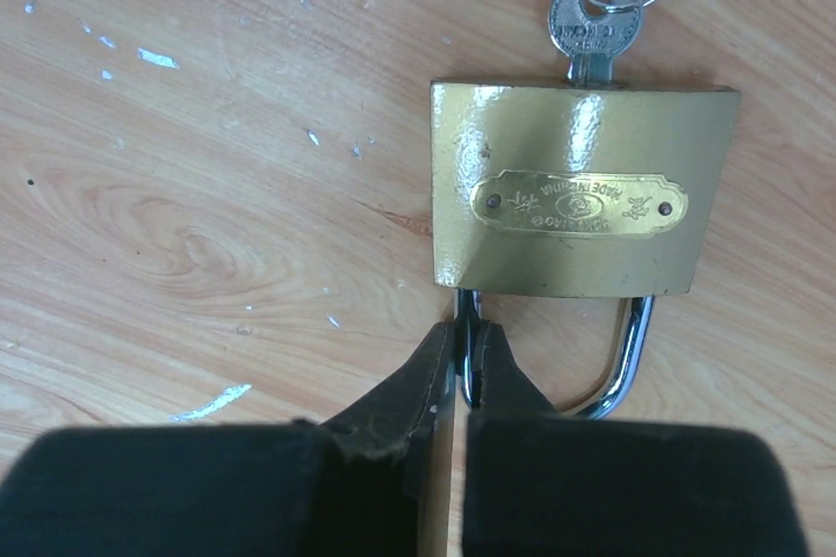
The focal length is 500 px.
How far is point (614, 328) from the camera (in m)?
0.151
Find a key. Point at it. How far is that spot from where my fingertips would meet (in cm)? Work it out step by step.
Where the fingertips would meet: at (459, 336), depth ≈ 14.9 cm
Key: at (591, 37), depth ≈ 11.1 cm
Ahead = object depth - fingertip depth = 11.1 - 14.9 = -3.8 cm
Right of the fingertips ≈ 3.1 cm
Down from the fingertips ≈ -7.1 cm
Total distance = sqrt(ahead^2 + right^2 + down^2) = sqrt((-3.8)^2 + 3.1^2 + (-7.1)^2) = 8.6 cm
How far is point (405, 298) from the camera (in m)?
0.146
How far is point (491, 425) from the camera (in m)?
0.034
